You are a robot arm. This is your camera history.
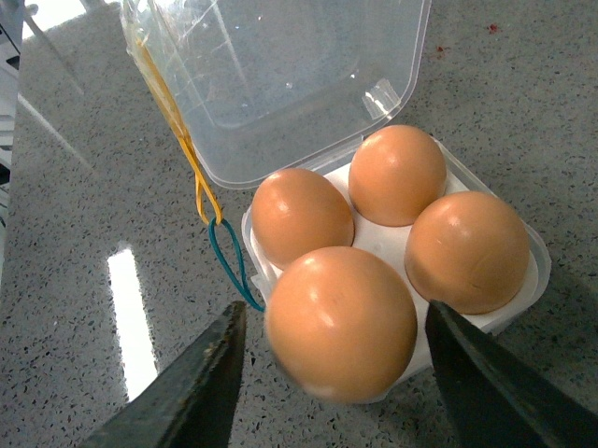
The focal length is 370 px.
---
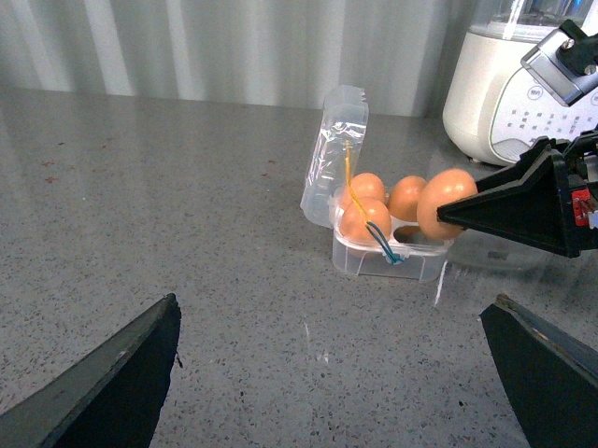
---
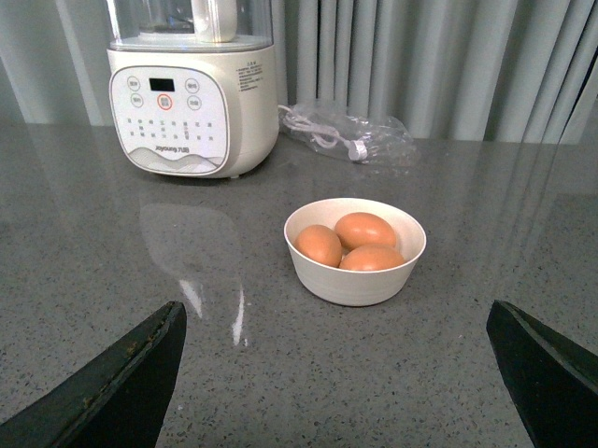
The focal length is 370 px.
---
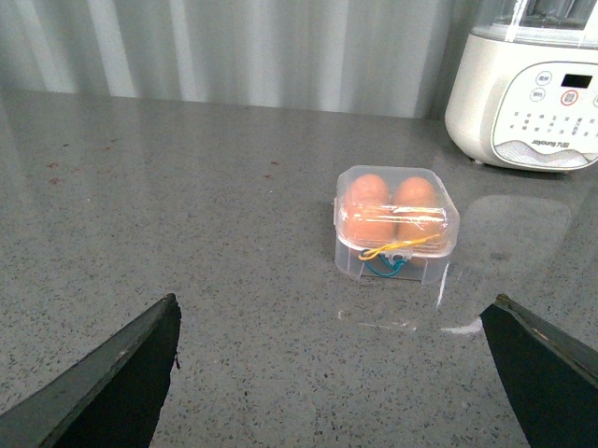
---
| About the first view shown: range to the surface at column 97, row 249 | 225mm |
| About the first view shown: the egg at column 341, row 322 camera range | 88mm |
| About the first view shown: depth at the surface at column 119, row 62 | 357mm |
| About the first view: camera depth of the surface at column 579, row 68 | 234mm |
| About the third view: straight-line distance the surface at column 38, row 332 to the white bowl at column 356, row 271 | 241mm |
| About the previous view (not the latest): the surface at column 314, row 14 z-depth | 607mm |
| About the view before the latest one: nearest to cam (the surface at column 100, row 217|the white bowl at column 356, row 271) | the white bowl at column 356, row 271 |
